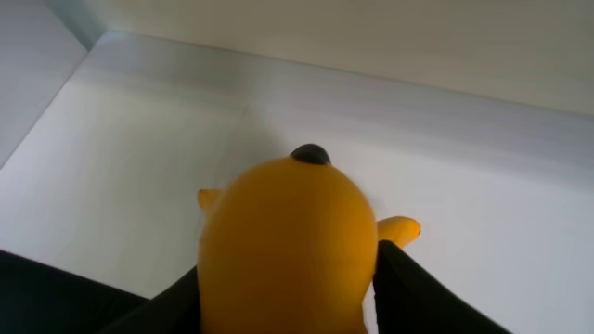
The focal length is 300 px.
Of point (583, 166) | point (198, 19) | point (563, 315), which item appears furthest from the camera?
point (198, 19)

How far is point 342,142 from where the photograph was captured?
0.696ft

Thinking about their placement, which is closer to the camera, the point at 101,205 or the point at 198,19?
the point at 101,205

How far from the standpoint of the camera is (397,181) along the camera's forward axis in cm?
19.7

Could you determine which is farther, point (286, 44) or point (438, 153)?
point (286, 44)

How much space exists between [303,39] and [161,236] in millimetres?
172

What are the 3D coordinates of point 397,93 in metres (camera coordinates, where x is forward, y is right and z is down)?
(0.228, 0.082, -0.057)

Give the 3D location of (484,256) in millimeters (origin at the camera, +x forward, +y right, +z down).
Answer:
(174, 113, 52)

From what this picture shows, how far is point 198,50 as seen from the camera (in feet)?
0.86

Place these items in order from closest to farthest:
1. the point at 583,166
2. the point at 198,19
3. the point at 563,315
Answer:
1. the point at 563,315
2. the point at 583,166
3. the point at 198,19

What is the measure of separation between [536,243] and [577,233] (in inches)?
1.02

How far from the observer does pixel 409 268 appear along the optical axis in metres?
0.08

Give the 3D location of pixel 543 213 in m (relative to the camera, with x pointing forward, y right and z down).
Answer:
(0.183, 0.156, 0.028)

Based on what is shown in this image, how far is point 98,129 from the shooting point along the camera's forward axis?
0.23 meters

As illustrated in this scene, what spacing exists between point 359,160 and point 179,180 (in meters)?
0.12

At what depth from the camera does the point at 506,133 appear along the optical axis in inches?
8.21

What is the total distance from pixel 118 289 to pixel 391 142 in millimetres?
184

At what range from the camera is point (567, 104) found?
0.21m

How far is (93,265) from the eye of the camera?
0.606ft

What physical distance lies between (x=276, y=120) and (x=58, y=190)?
0.16 metres

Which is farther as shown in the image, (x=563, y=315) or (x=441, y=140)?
(x=441, y=140)

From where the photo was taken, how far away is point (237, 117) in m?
0.23

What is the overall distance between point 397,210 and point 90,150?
0.729 ft
